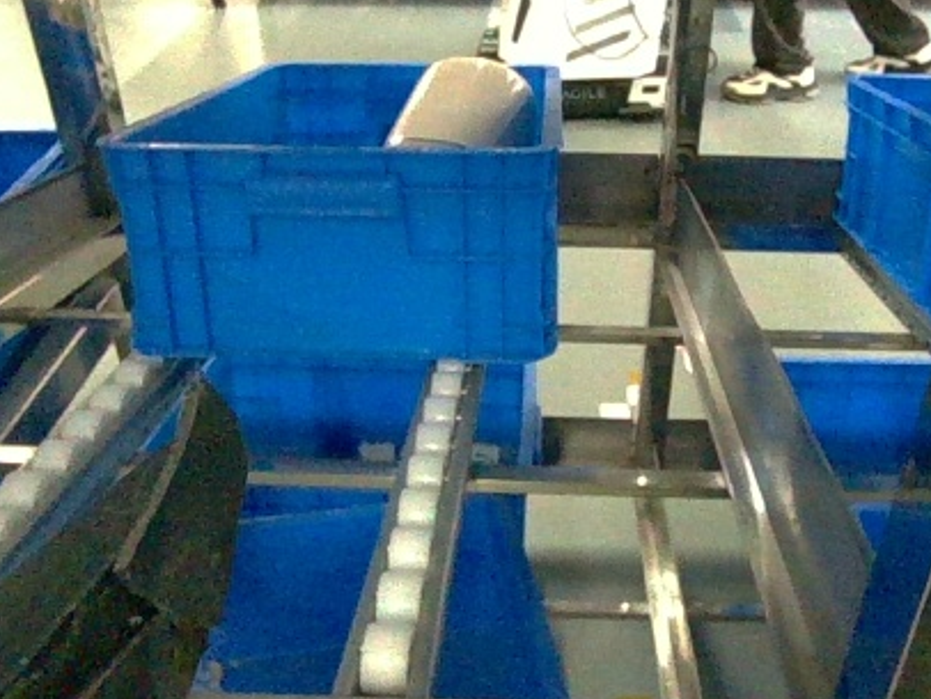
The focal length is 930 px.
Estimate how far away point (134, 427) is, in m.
0.637
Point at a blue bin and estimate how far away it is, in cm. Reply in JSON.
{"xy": [287, 241], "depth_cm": 65.0}
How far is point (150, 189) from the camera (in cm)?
63.8
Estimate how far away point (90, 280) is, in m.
0.979
